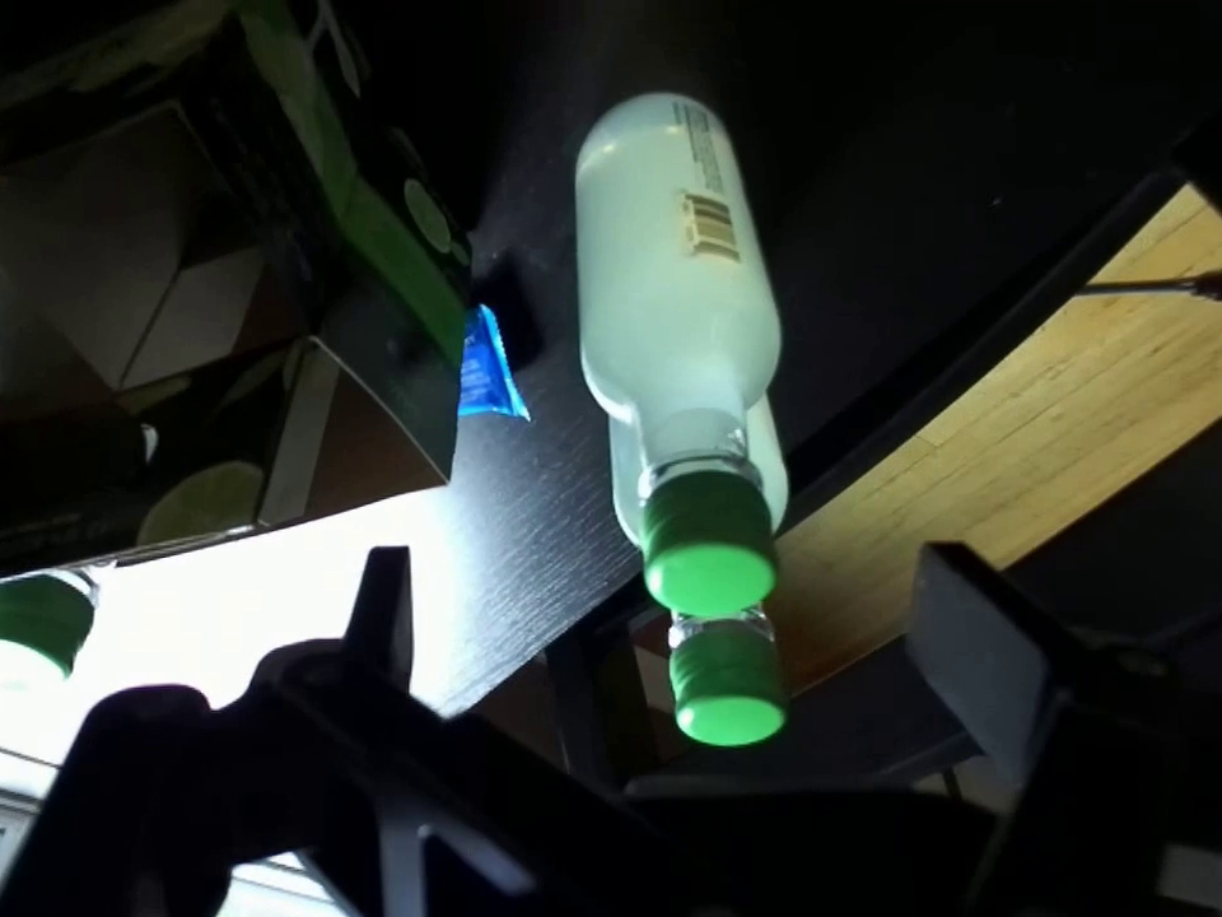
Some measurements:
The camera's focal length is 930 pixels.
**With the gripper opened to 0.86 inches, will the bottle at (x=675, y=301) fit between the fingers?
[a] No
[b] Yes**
a

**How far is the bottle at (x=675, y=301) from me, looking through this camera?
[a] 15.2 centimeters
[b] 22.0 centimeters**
b

